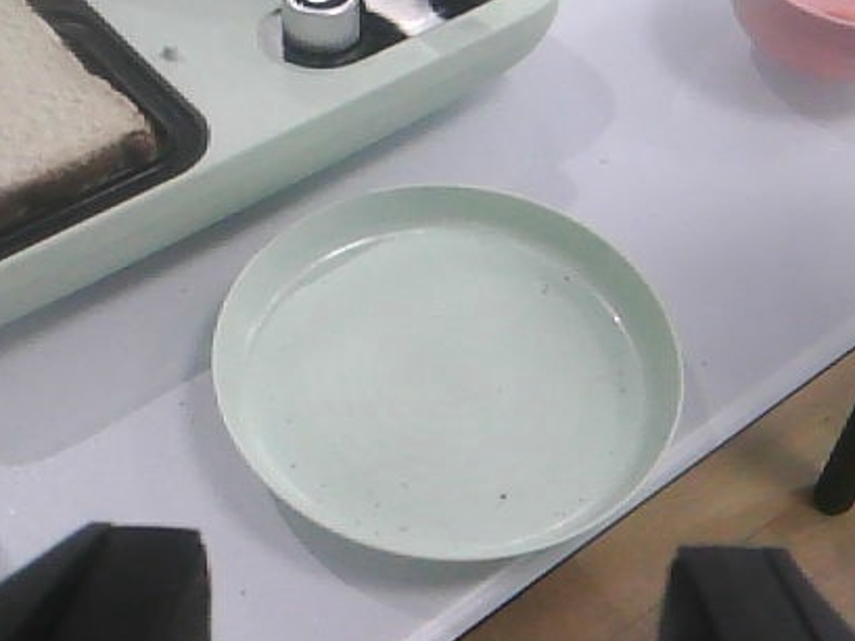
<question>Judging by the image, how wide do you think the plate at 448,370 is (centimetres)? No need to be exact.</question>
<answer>I'd estimate 18 cm.</answer>
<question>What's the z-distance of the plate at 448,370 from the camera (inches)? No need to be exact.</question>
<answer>16 in, roughly.</answer>
